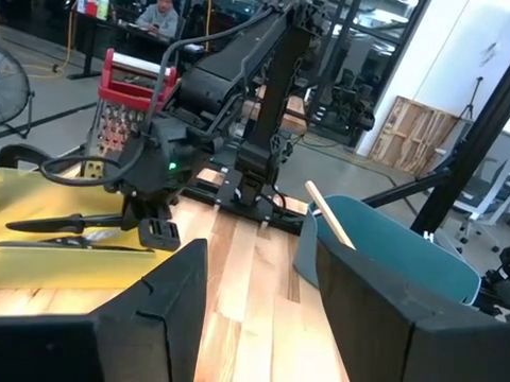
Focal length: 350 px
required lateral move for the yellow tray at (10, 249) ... left
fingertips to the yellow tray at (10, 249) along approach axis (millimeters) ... 238
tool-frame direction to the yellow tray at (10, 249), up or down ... down
